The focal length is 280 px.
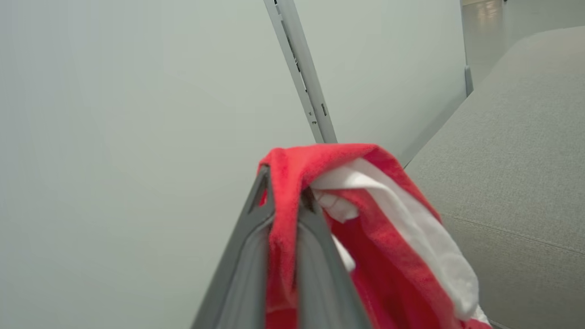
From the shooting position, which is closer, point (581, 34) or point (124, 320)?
point (124, 320)

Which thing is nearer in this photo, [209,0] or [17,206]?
[17,206]

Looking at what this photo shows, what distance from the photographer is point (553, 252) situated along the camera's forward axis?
1.391 ft

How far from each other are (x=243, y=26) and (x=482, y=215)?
0.594 meters

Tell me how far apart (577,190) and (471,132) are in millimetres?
256

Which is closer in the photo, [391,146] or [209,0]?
[209,0]

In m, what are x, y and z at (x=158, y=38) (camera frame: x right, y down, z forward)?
(-0.242, -0.229, 0.476)

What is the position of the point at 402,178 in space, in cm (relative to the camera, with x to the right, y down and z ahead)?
(4.7, 0.6, 12.3)

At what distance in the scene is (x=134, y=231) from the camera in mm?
512

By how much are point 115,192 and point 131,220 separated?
6.6 centimetres

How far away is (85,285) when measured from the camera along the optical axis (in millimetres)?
471

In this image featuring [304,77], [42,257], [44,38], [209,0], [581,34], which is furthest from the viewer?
[581,34]

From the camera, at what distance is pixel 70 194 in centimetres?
43.0

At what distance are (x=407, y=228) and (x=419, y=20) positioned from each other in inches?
45.25

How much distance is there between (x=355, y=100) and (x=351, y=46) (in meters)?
0.159

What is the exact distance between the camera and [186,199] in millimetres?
571

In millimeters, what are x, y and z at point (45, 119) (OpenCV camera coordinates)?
(-379, -69, 388)

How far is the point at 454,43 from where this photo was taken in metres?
1.234

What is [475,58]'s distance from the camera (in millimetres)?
2191

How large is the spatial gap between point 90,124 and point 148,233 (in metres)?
0.232

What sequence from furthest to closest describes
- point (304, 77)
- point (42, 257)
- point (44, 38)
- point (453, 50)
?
point (453, 50), point (304, 77), point (42, 257), point (44, 38)

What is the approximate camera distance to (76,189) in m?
0.434

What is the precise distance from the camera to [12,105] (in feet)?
1.174
